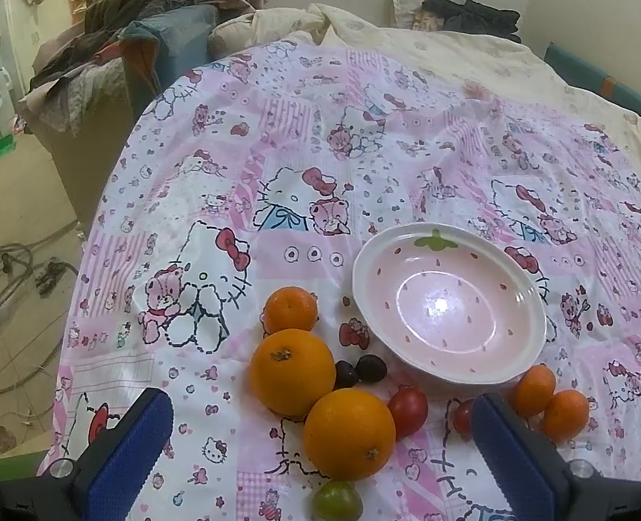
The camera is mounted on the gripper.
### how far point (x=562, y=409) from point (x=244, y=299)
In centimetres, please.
About 29.0 centimetres

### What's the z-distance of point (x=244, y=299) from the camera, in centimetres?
About 30.4 centimetres

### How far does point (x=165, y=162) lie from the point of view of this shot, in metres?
About 0.427 metres

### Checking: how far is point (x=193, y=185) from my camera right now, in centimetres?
About 38.8 centimetres

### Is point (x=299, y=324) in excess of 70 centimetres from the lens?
No

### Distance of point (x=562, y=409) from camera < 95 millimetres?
No

